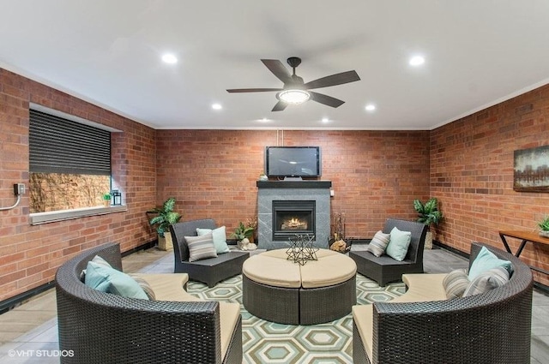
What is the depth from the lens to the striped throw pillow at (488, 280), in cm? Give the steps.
Opposite edges: (463, 293), (509, 275)
Real size parallel to the image plane ≈ 28.0 cm
Apparent size = √((509 - 463)² + (293 - 275)²) = 49 px
Focal length ≈ 260 px
Depth = focal length × real size / apparent size = 260 × 28.0 / 49 = 148.6 cm
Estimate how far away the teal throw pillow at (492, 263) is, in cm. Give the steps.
Opposite edges: (468, 269), (512, 269)
Real size parallel to the image plane ≈ 30.5 cm
Apparent size = 512 - 468 = 44 px
Depth = focal length × real size / apparent size = 260 × 30.5 / 44 = 180.2 cm
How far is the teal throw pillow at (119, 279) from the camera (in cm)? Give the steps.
Opposite edges: (84, 277), (147, 295)
Real size parallel to the image plane ≈ 37.3 cm
Apparent size = √((147 - 84)² + (295 - 277)²) = 66 px
Depth = focal length × real size / apparent size = 260 × 37.3 / 66 = 146.9 cm
